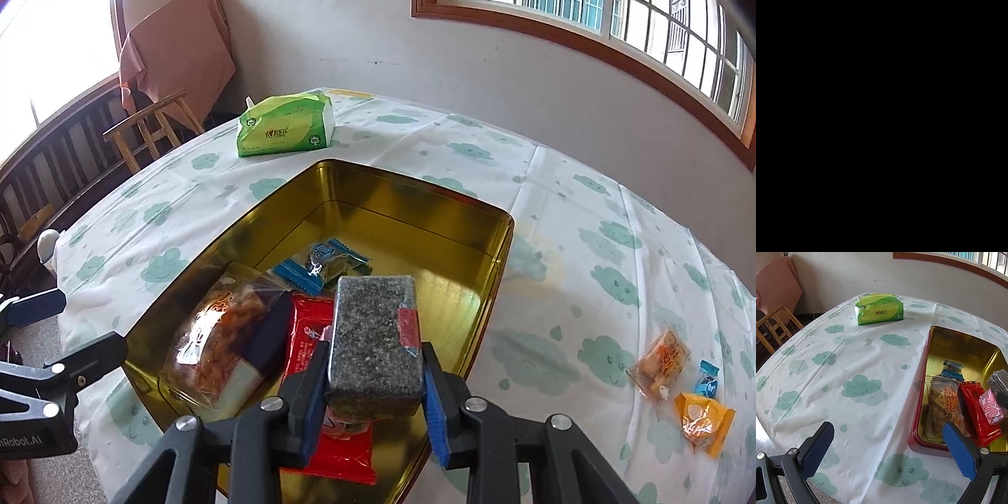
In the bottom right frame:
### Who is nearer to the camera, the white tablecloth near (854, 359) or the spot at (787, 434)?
Looks like the spot at (787, 434).

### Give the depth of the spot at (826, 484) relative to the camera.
Maybe 12.2 cm.

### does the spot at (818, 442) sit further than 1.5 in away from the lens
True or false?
true

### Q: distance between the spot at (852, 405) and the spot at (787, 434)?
My estimate is 12.7 cm.

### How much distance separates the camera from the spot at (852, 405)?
It's about 20.0 cm away.

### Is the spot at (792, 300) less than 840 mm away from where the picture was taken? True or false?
false

